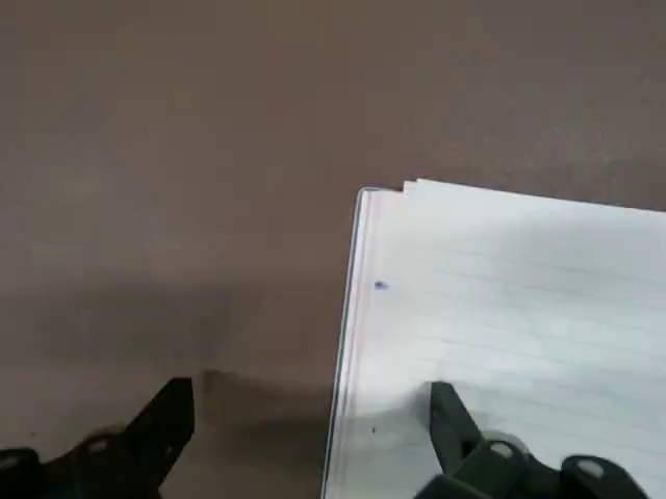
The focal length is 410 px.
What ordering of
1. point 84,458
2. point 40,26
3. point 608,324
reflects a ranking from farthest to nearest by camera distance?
point 40,26
point 608,324
point 84,458

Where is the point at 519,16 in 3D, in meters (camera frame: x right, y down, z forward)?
(0.067, -0.087, 0.145)

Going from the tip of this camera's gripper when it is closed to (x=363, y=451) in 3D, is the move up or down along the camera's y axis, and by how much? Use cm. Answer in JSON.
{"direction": "down", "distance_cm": 2.2}

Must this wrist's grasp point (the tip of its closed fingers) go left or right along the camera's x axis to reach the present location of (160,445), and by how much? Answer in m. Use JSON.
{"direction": "left", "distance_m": 0.042}

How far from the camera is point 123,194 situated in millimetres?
158

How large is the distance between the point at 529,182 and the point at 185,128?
13.1 centimetres

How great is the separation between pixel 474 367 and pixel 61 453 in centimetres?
16.6

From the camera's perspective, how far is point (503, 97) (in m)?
0.146

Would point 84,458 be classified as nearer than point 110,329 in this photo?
Yes

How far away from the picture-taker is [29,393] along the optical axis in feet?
0.534

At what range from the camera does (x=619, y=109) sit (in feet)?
0.469

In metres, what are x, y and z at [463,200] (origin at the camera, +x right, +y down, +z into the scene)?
(0.046, -0.020, 0.143)

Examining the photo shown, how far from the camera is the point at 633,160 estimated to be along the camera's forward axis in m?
0.143

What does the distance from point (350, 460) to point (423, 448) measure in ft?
0.089

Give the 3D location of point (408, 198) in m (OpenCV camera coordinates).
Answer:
(0.026, -0.021, 0.145)

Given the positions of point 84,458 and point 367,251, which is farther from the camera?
point 367,251

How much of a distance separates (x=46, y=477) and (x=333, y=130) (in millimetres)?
132

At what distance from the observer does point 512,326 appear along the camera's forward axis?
0.141 metres

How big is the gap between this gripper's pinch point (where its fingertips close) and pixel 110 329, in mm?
84

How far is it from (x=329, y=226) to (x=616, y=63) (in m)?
0.118

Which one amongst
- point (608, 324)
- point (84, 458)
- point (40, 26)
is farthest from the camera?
point (40, 26)

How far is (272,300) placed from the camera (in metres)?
0.154

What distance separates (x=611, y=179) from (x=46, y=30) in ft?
0.731

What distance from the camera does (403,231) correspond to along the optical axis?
0.145 m

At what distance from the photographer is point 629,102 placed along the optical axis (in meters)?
0.143

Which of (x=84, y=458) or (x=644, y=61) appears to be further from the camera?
(x=644, y=61)

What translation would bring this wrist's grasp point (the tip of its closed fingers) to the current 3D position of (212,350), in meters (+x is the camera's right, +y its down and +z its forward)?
(-0.039, -0.013, 0.001)
